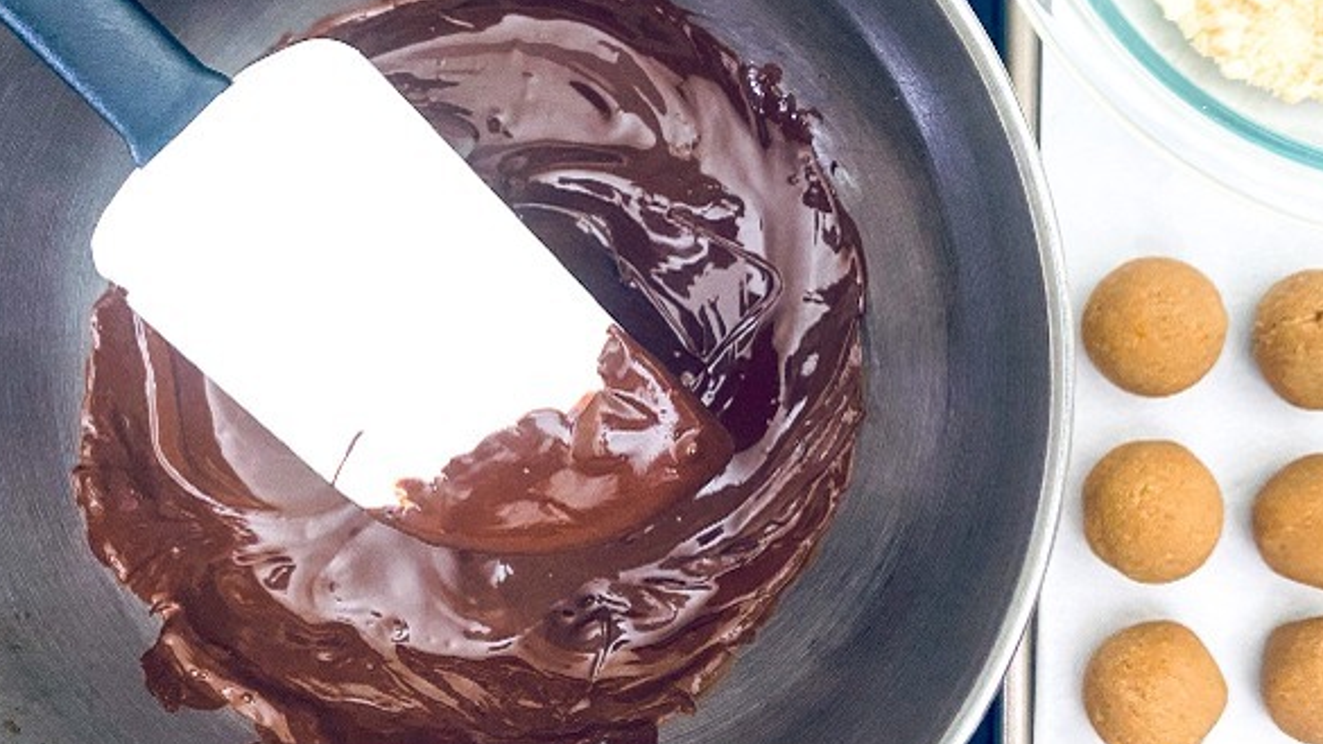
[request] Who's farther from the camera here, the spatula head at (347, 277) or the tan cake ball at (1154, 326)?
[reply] tan cake ball
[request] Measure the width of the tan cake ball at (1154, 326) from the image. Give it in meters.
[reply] 0.030
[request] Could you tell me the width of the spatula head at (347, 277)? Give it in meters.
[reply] 0.056
